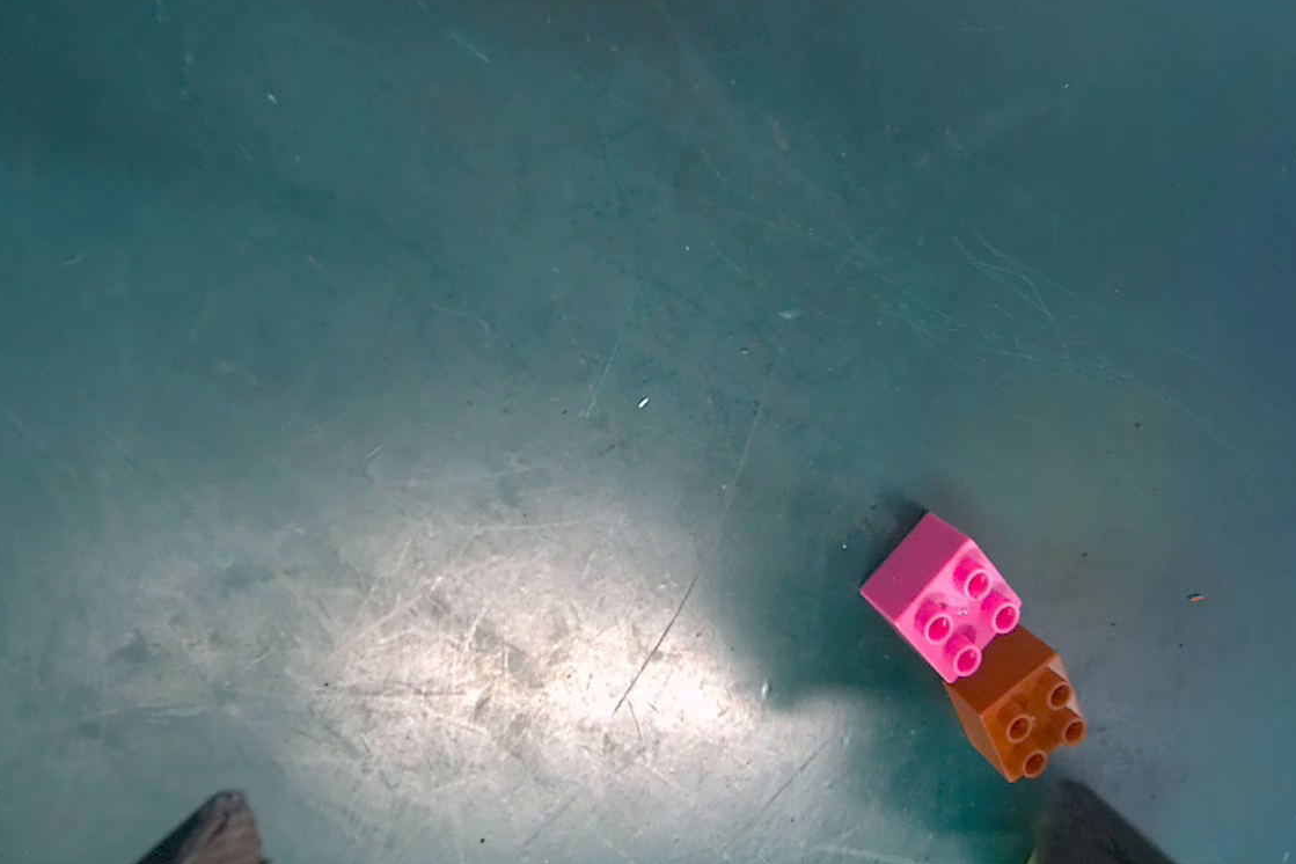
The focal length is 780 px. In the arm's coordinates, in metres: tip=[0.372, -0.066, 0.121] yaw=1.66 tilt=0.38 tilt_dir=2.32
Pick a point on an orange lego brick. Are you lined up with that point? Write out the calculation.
Orange lego brick: at (1012, 698)
Where the gripper would land: (523, 439)
Offset right in the picture ≈ 0.141 m
Offset up in the picture ≈ -0.087 m
Picture right, in the arm's axes = (cos(yaw), sin(yaw)) = (cos(1.66), sin(1.66)) = (-0.089, 0.996)
Picture up, in the arm's axes = (-sin(yaw), cos(yaw)) = (-0.996, -0.089)
Move = offset right × picture right + offset up × picture up = 0.141 × (-0.089, 0.996) + (-0.087) × (-0.996, -0.089) = (0.074, 0.148) m
Goal = tip + move = (0.372, -0.066) + (0.074, 0.148) = (0.446, 0.082) m
Distance to move = √(0.074² + 0.148²) = 0.165 m
Lined up (within 0.02 m)? 0.165 ≥ 0.02, so no
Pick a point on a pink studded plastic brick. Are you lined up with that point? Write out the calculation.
Pink studded plastic brick: at (935, 587)
Where the gripper would land: (523, 439)
Offset right in the picture ≈ 0.109 m
Offset up in the picture ≈ -0.047 m
Picture right, in the arm's axes = (cos(yaw), sin(yaw)) = (cos(1.66), sin(1.66)) = (-0.089, 0.996)
Picture up, in the arm's axes = (-sin(yaw), cos(yaw)) = (-0.996, -0.089)
Move = offset right × picture right + offset up × picture up = 0.109 × (-0.089, 0.996) + (-0.047) × (-0.996, -0.089) = (0.037, 0.113) m
Goal = tip + move = (0.372, -0.066) + (0.037, 0.113) = (0.409, 0.047) m
Distance to move = √(0.037² + 0.113²) = 0.119 m
Lined up (within 0.02 m)? 0.119 ≥ 0.02, so no
